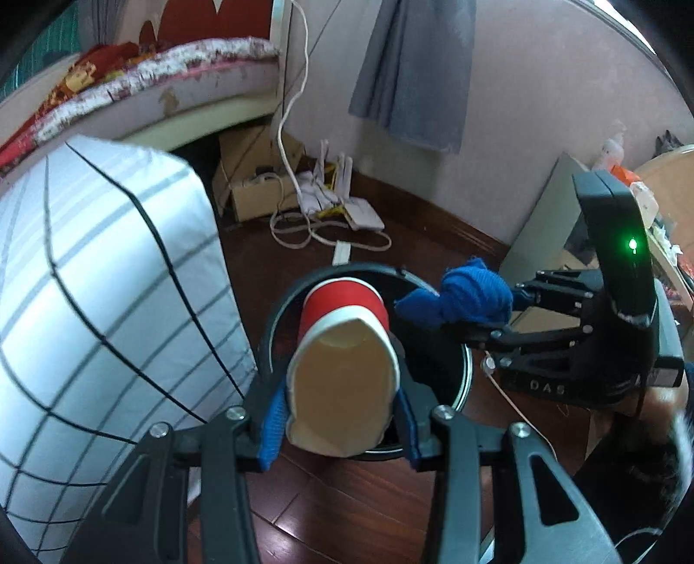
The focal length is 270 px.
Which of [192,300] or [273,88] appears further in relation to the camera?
[273,88]

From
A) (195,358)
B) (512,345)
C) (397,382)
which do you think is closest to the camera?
(397,382)

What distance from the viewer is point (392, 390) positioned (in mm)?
94

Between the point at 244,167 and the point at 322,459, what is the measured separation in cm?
90.8

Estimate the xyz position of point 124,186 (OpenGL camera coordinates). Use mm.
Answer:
(-107, 54, -91)

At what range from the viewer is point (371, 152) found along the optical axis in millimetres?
788

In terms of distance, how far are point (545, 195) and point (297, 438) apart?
2.598 feet

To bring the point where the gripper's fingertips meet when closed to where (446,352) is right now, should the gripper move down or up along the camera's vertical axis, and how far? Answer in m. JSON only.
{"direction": "down", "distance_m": 0.039}

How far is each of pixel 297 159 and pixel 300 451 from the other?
75.1 cm

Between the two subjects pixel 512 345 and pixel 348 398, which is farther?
pixel 512 345

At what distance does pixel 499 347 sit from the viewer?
0.437 feet

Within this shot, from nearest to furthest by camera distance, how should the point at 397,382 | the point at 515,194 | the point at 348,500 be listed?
the point at 397,382 < the point at 348,500 < the point at 515,194

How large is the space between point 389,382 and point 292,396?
0.04 m

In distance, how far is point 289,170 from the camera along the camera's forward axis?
468mm

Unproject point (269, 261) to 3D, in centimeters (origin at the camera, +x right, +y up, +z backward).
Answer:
(-18.0, 8.6, -66.3)

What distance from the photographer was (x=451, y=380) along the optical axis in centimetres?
28.8

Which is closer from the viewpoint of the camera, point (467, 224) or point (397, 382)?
point (397, 382)

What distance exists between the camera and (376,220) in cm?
77.6

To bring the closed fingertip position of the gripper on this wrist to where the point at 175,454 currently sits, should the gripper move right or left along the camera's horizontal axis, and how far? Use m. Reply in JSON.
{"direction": "left", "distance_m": 0.049}

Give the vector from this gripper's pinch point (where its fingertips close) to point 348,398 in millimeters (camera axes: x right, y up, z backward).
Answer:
(4, -4, 35)

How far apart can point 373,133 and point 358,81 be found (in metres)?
0.26

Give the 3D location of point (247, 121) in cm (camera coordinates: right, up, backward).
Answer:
(-32.5, 61.3, -75.1)

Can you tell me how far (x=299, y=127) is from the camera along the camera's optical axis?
0.85 metres

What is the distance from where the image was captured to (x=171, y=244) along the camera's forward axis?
3.92 inches

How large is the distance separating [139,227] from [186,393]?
0.415ft

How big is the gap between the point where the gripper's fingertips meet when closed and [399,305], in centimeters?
8.9

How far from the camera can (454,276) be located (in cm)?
16.6
